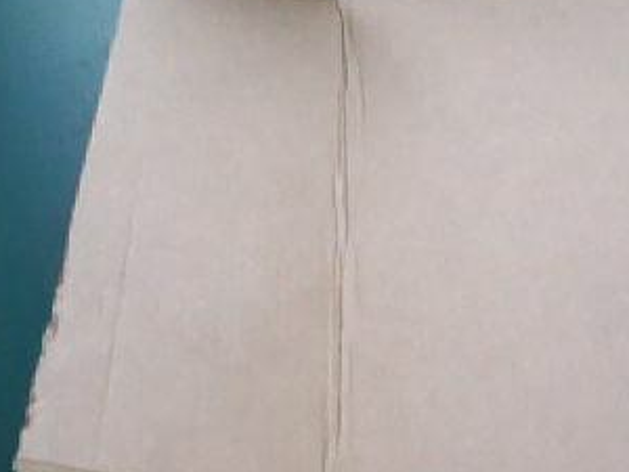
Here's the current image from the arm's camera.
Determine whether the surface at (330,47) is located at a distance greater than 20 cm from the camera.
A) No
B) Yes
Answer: B
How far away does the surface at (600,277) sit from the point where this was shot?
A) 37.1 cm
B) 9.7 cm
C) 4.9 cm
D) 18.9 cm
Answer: A
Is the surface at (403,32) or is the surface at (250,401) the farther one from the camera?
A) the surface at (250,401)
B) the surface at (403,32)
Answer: B
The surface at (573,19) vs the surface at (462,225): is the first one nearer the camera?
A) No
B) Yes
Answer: A
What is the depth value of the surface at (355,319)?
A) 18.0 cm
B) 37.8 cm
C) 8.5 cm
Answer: B
